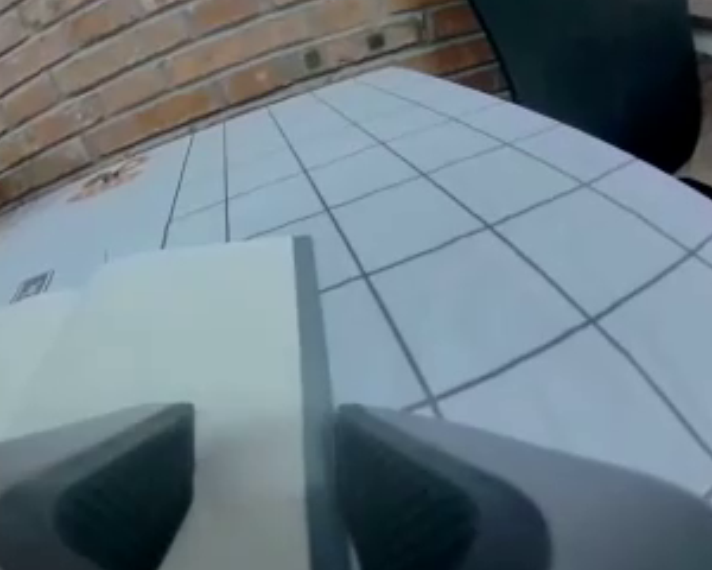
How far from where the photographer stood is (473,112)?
0.293 m

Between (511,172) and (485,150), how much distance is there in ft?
0.111

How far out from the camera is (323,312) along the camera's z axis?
161 mm

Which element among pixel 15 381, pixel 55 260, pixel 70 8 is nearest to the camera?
pixel 15 381

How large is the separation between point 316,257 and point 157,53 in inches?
19.14

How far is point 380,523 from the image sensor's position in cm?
9.4

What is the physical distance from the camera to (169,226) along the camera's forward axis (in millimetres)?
252

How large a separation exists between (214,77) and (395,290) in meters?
0.501

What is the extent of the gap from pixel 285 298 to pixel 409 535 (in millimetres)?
105

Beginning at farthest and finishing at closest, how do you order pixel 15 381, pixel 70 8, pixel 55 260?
pixel 70 8
pixel 55 260
pixel 15 381

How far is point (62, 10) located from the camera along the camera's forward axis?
31.7 cm

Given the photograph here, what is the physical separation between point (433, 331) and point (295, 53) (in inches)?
20.56

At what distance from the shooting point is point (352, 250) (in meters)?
0.190

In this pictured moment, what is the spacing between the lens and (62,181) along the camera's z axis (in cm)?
47.9

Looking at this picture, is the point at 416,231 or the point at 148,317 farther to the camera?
the point at 416,231

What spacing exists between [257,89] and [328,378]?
0.524m

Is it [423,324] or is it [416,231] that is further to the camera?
[416,231]

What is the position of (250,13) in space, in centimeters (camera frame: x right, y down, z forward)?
(-14.0, -40.6, 42.5)

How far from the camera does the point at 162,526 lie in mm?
88

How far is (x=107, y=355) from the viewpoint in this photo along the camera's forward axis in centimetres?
13.7

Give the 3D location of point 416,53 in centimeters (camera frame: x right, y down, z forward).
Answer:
(12.0, -38.3, 54.1)

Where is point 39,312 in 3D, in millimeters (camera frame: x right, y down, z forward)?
(-215, 27, 188)
